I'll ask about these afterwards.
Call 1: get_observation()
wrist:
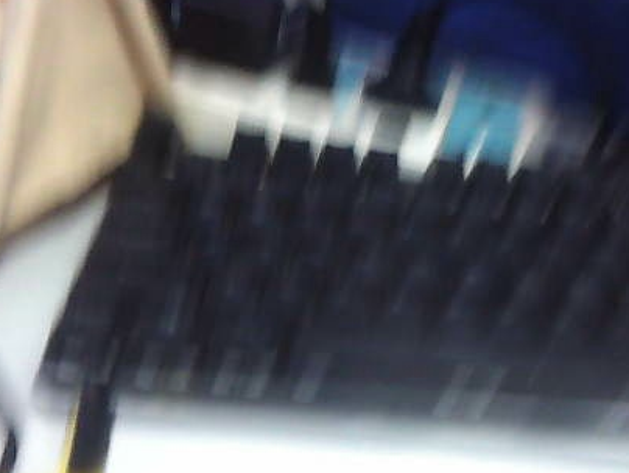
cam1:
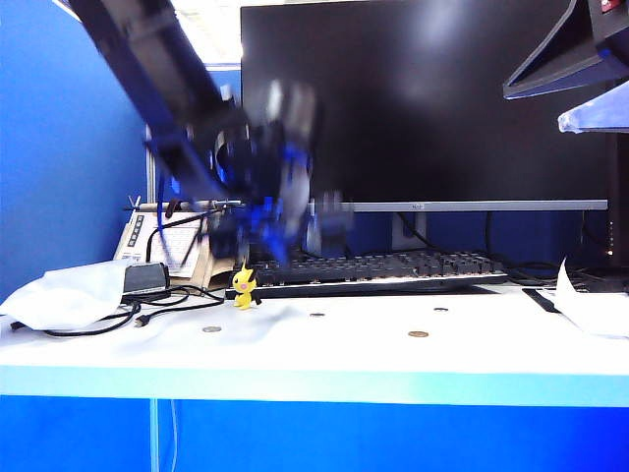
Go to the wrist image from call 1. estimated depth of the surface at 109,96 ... 10.8 inches
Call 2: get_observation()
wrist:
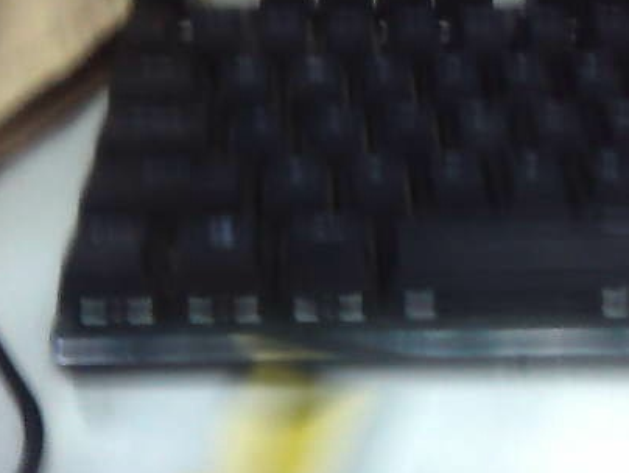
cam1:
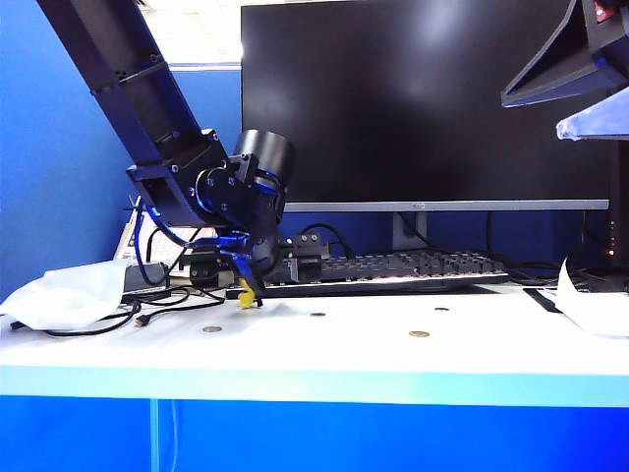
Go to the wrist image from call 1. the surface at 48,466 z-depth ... 8.3 inches
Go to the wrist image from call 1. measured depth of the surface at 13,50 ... 8.9 inches
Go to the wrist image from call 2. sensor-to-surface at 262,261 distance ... 6.1 inches
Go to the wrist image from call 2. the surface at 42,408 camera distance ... 6.5 inches
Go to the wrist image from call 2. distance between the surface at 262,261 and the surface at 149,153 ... 1.6 inches
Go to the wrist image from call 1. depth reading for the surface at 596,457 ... 9.2 inches
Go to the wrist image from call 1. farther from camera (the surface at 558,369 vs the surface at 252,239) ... The surface at 252,239
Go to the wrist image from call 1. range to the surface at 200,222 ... 10.0 inches
